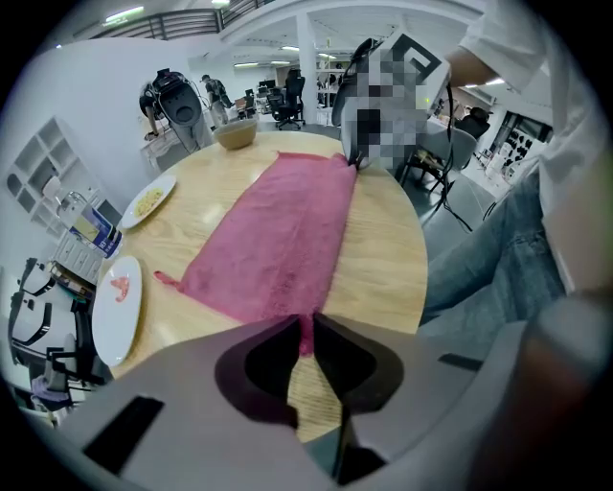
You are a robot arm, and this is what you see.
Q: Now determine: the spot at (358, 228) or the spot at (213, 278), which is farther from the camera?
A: spot at (358, 228)
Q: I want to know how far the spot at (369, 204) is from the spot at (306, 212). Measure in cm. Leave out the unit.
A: 8.6
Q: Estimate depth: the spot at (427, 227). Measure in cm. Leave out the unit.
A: 105.1
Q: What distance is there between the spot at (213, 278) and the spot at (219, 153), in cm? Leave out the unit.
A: 32.6
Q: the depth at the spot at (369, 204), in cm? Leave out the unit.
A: 18.0
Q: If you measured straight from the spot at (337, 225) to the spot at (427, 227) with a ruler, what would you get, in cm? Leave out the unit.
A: 138.5
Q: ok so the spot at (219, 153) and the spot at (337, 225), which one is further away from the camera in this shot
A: spot at (219, 153)
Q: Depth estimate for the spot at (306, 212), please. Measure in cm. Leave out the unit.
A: 17.2
